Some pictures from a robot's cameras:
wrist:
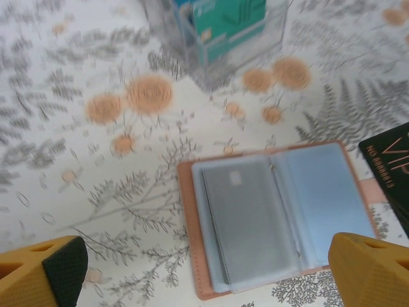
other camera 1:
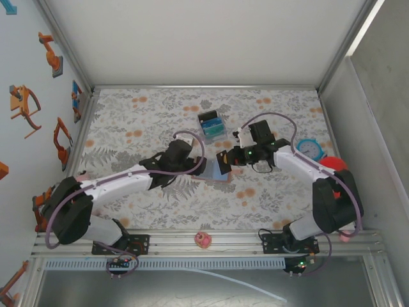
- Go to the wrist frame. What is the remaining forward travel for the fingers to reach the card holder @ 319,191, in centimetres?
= 11.2
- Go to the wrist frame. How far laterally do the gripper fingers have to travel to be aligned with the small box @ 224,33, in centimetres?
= right by 1.7
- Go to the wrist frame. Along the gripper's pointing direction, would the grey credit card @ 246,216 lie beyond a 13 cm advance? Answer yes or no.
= No.
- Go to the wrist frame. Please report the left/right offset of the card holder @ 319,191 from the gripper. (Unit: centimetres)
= right by 9.8
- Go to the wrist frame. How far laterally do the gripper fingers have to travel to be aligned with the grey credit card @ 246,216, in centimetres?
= right by 3.2
